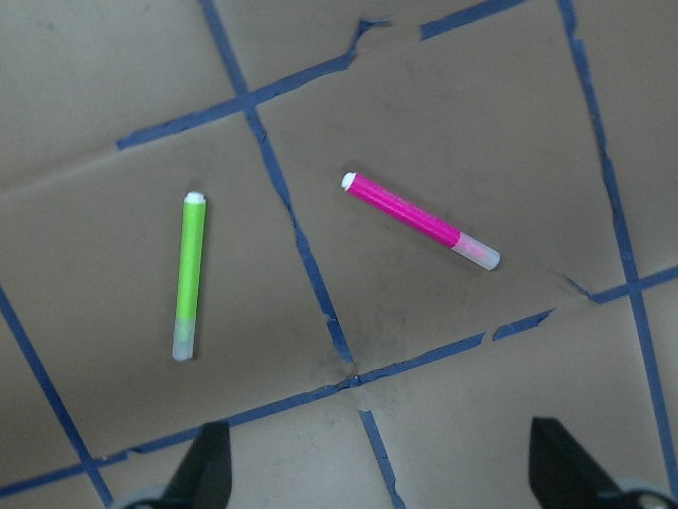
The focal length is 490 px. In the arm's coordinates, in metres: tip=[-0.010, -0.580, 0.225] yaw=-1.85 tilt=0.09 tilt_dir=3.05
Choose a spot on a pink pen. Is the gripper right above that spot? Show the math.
Pink pen: at (356, 185)
Spot straight below the gripper: (352, 276)
Offset right in the image: about 0.004 m
Offset up in the image: about 0.072 m
Image right, in the arm's axes = (cos(yaw), sin(yaw)) = (cos(-1.85), sin(-1.85)) = (-0.276, -0.961)
Image up, in the arm's axes = (-sin(yaw), cos(yaw)) = (0.961, -0.276)
Move = offset right * image right + offset up * image up = 0.004 * (-0.276, -0.961) + 0.072 * (0.961, -0.276) = (0.068, -0.024) m
Goal = tip + move = (-0.010, -0.580) + (0.068, -0.024) = (0.058, -0.604) m
Distance to move = sqrt(0.068^2 + (-0.024)^2) = 0.072 m
Lined up (within 0.02 m)? 0.072 >= 0.02, so no
